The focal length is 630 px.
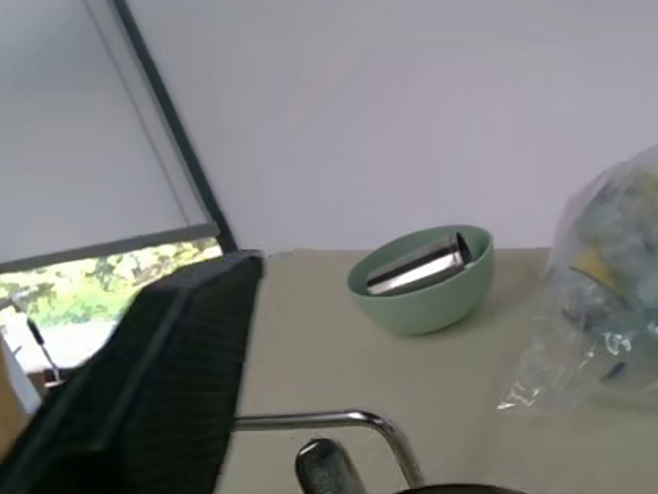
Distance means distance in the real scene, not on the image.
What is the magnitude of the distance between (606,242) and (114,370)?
388mm

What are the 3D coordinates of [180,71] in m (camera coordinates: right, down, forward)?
(-0.242, -0.290, 1.047)

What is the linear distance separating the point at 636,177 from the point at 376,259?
0.816ft

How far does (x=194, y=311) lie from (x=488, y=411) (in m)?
0.353

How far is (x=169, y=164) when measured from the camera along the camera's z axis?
117.9 cm

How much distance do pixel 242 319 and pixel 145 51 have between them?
3.486 feet

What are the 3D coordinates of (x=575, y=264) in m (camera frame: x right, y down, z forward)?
(0.157, 0.011, 0.383)

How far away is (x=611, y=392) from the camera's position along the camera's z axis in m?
0.350

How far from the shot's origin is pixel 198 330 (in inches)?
3.03

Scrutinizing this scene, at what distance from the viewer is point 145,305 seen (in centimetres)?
7.7

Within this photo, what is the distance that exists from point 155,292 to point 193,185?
1.104 m

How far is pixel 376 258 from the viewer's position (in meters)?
0.593

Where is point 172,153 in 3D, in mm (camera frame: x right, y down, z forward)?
(-281, -170, 1159)

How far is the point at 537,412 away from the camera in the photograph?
37.3 cm

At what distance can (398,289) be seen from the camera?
52.4cm

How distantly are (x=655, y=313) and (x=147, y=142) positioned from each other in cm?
103.0

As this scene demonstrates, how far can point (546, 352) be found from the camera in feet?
1.252

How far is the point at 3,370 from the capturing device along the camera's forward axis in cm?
23.7
